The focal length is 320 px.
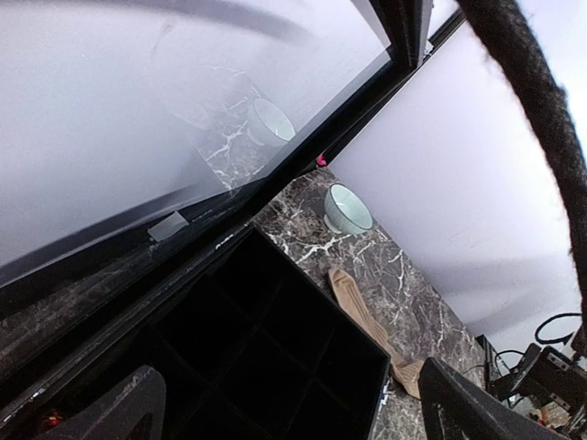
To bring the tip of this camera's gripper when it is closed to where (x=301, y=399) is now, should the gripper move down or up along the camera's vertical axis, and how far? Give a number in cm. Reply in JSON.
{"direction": "down", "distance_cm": 11.5}

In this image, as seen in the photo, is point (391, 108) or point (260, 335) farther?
point (391, 108)

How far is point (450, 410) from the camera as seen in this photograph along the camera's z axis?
0.229 ft

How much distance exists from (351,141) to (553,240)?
0.637 meters

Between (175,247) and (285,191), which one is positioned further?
(285,191)

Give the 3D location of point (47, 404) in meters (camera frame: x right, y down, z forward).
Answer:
(-0.138, 0.106, 0.124)

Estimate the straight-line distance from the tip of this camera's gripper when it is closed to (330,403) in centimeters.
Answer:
23.9

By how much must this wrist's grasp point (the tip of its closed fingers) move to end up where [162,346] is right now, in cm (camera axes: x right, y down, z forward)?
(-10.0, 4.4, 13.1)

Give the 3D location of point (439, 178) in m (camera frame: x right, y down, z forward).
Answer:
(0.405, -0.113, 0.756)

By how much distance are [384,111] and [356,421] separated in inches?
28.84

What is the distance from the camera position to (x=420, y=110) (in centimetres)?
72.8

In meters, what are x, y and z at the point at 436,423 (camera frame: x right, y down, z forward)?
(0.047, 0.064, 0.077)

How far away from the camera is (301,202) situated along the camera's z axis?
2.023ft

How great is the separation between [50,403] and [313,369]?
24.7cm

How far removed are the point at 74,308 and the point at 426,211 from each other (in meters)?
0.811

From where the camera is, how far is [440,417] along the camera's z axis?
2.99 inches

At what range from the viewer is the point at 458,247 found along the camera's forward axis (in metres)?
0.776

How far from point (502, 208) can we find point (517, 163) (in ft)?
0.411

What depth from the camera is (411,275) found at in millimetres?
720

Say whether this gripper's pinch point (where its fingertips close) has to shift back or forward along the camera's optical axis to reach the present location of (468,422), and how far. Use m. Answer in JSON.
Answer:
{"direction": "back", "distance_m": 0.032}

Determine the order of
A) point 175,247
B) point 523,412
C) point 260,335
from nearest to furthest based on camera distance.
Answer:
1. point 175,247
2. point 260,335
3. point 523,412

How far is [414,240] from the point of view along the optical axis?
835 mm

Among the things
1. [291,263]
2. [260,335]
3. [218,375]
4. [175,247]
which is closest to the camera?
[218,375]

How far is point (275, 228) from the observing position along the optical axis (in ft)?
1.678

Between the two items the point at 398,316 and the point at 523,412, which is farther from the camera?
the point at 523,412

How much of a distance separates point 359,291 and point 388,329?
92 millimetres

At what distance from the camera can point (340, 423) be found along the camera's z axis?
279 mm
